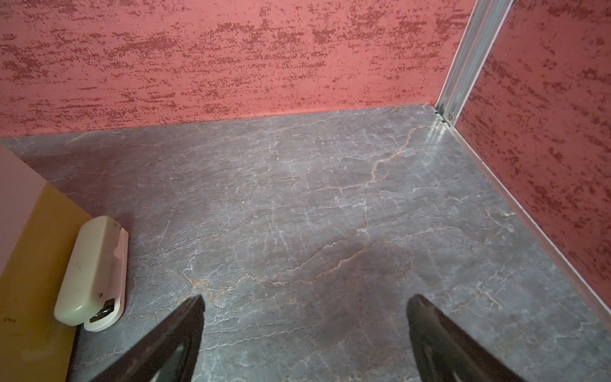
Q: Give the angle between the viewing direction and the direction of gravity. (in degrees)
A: 42
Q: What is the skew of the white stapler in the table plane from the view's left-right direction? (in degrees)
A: 65
